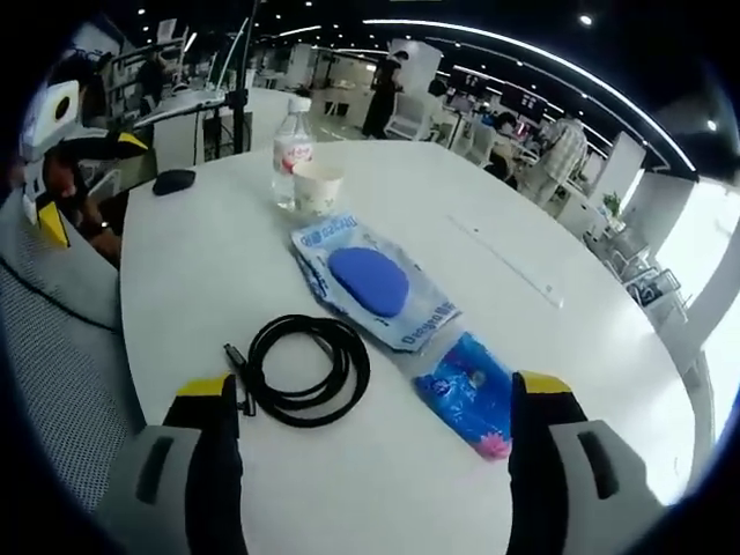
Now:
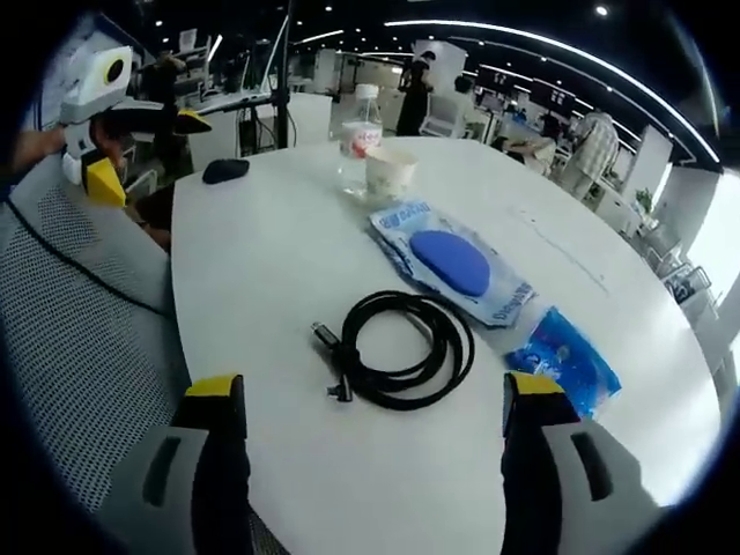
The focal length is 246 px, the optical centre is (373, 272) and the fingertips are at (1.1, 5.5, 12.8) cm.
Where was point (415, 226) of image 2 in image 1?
[337, 242]
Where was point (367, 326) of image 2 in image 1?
[274, 347]
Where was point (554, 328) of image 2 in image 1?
[467, 355]
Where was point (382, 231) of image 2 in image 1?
[301, 250]
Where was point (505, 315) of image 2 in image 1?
[414, 339]
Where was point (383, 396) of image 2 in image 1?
[283, 414]
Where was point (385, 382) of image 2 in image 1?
[286, 401]
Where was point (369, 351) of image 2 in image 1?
[273, 372]
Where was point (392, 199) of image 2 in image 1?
[317, 215]
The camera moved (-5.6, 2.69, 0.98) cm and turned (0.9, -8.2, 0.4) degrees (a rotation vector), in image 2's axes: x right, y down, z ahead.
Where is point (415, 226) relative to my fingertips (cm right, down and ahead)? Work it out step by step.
In image 1: (337, 242)
Lens distortion: small
Corrected for the turn = (337, 242) rotated by (-0.9, 8.2, -0.4) degrees = (372, 246)
Disparity in x = 372 - 415 = -43 px
Pixels from centre = 372 - 373 = -1 px
Depth = (focal length * move right - pixels from centre * move ahead) / disparity = (246 * (-5.6) - (-1) * 0.98) / (-43) = (-1377.6 - (-0.98)) / (-43) = -1376.62 / (-43) = 32.0 cm
Right of the camera ~ 5.6 cm
Down from the camera ~ -6.3 cm
From the fingertips = (right, down, depth) - fingertips = (5.6, -6.3, 32.0) - (1.1, 5.5, 12.8) = (4.5, -11.8, 19.2) cm
Is that point where the fingertips would close? no
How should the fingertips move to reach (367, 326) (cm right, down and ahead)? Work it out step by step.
In image 1: (274, 347)
Lens distortion: too large to triangulate
Depth ~ 21.3 cm
Right of the camera = (x - centre x) * depth / focal length = (367 - 373) * 21.3 / 246 = -0.5 cm
Down from the camera = (y - centre y) * depth / focal length = (326 - 272) * 21.3 / 246 = 4.7 cm
From the fingertips = (right, down, depth) - fingertips = (-0.5, 4.7, 21.3) - (1.1, 5.5, 12.8) = (-1.6, -0.8, 8.5) cm
Is that point where the fingertips would close? no
